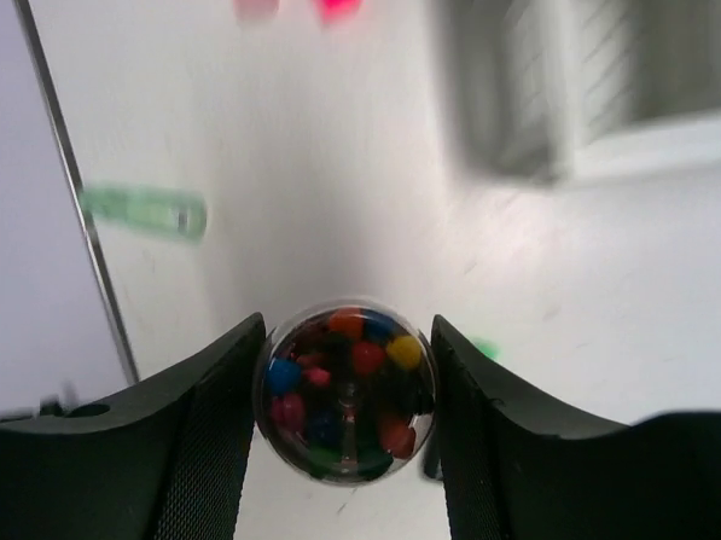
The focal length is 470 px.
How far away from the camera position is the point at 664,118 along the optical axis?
0.793 feet

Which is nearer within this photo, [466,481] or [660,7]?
[466,481]

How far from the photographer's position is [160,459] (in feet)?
0.240

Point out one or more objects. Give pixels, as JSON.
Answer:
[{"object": "round clear capsule", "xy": [346, 393]}]

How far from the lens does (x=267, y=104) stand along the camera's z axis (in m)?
0.291

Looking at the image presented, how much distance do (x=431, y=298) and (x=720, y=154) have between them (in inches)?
7.09

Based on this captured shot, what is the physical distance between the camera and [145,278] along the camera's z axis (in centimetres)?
32.6

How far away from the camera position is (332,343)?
0.118 metres

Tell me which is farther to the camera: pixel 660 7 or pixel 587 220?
pixel 587 220

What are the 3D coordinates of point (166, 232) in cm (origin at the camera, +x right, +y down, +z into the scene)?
(-13.0, -2.5, 31.7)

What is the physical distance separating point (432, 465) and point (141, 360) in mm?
219

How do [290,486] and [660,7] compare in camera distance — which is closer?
[660,7]

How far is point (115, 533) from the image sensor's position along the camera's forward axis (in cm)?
6.5

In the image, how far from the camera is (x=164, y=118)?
30.0 centimetres

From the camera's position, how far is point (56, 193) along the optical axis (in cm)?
31.8

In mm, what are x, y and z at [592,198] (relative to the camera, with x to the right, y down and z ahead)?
(140, -43, 282)

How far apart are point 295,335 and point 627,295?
0.830 ft

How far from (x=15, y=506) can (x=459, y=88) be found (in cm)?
27.9
